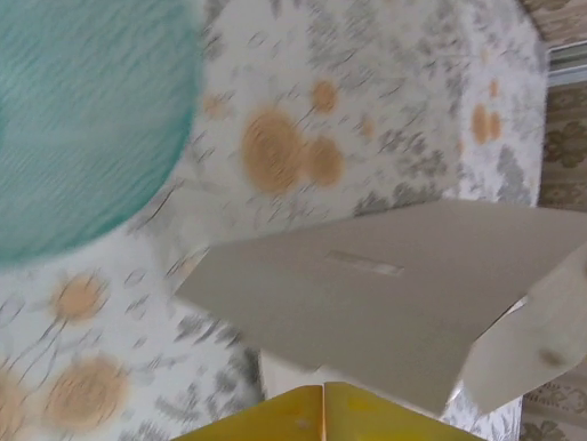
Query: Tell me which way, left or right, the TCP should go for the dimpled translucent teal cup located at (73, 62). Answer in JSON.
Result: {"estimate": "left"}
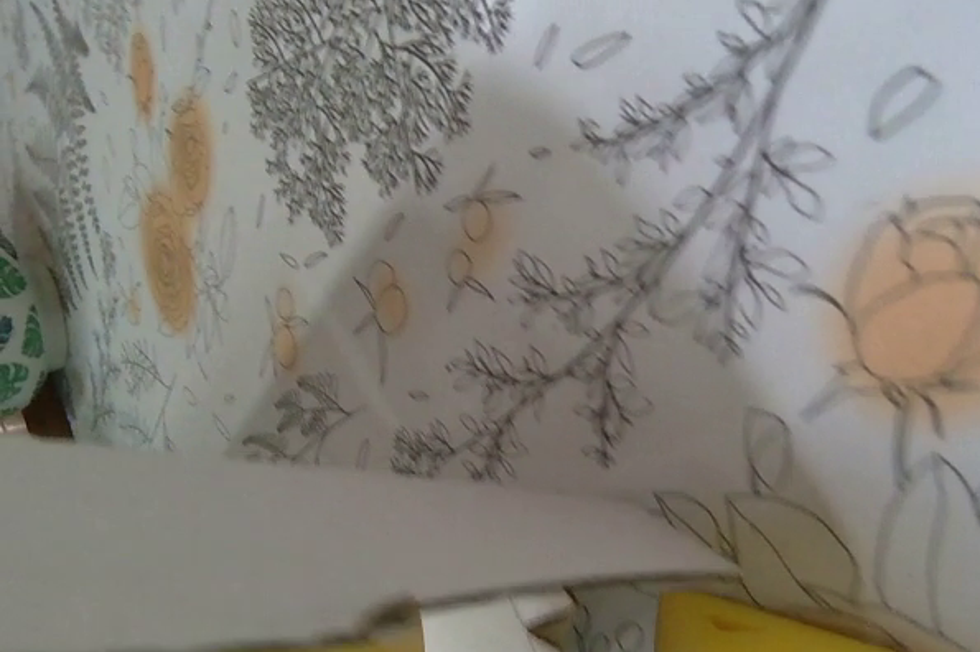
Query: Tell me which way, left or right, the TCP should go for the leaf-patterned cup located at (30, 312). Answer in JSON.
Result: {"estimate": "left"}
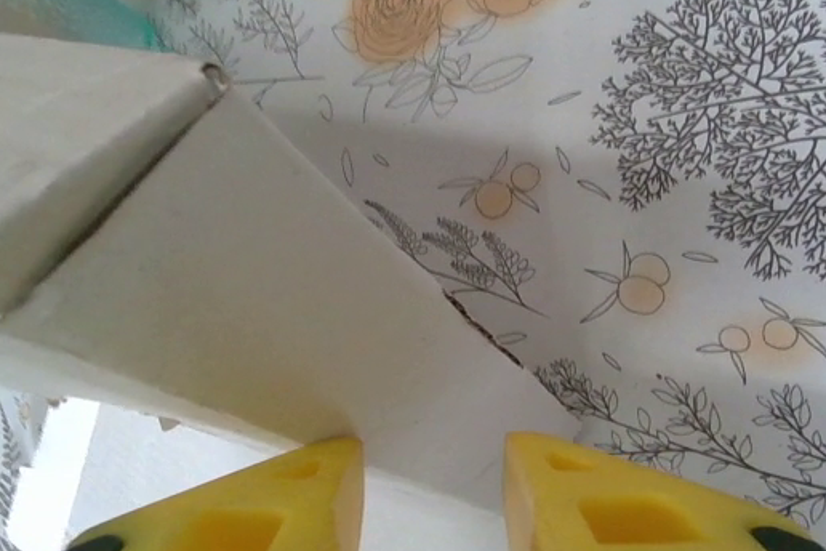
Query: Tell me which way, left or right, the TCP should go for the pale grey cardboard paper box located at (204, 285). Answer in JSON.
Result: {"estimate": "left"}
